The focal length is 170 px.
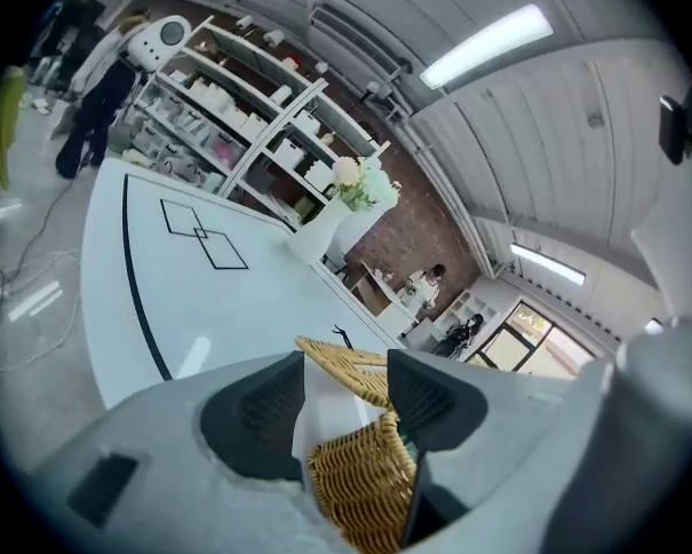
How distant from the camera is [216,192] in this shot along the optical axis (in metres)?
1.552

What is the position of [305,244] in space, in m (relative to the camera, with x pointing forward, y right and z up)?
(0.457, -0.109, 0.088)

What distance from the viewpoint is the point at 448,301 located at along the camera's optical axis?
389.7 centimetres

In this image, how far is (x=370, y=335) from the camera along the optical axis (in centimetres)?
44.8

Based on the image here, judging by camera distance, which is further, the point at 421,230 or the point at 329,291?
the point at 421,230

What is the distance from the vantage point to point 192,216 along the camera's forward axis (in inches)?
9.35

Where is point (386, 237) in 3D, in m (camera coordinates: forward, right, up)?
(2.783, 0.667, 0.657)

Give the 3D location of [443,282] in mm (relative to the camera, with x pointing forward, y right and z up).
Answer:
(3550, 2165, -132)

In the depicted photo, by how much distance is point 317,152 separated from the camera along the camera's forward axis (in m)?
1.774

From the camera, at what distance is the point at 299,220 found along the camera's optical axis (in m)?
1.830

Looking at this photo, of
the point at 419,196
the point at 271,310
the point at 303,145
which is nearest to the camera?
the point at 271,310

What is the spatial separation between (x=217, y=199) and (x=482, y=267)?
4.742 metres

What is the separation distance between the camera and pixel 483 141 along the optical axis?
1.392m

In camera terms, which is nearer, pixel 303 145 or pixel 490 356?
pixel 303 145

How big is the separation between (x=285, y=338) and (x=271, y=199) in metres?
2.001

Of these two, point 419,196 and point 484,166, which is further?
point 419,196

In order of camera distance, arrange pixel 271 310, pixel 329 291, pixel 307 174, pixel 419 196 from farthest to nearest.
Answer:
1. pixel 419 196
2. pixel 307 174
3. pixel 329 291
4. pixel 271 310

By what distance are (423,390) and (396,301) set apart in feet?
6.147

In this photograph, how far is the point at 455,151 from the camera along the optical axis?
1.909m

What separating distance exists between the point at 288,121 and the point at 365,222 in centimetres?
141.1

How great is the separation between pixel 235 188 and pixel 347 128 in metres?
1.578

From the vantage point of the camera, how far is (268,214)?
2124mm

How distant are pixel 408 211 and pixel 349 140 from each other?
145.5 cm
